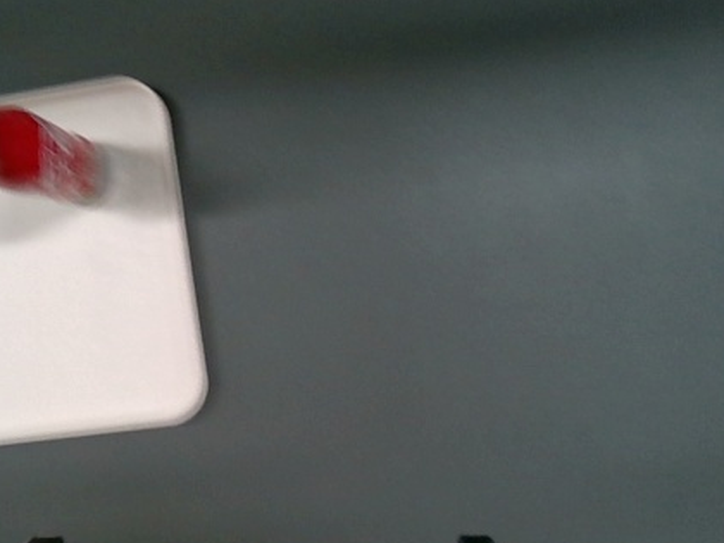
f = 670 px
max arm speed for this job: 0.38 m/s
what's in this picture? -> a blurry red and whitish object is over a white tray with rounded corners, on a plain dark grey surface.
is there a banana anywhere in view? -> no, there isn't one.
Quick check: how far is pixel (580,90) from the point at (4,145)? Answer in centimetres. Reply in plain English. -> The real-world distance between pixel (580,90) and the point at (4,145) is approximately 40.2 cm.
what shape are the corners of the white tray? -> the corners i can see are rounded.
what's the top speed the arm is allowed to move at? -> the arm can go up to 0.38 m/s.
